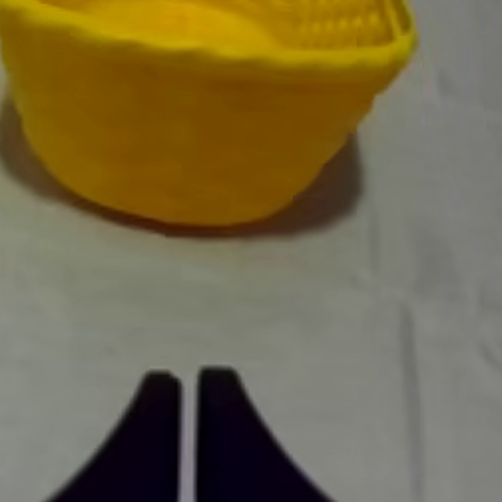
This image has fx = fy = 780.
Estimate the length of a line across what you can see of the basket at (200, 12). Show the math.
Actual span ~ 15.8 cm
Edge pixels: (2, 50), (411, 50)
Apparent span = 411 - 2 = 409 px
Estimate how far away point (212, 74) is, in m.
0.27
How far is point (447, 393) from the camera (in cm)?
30.4
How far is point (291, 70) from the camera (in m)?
0.27
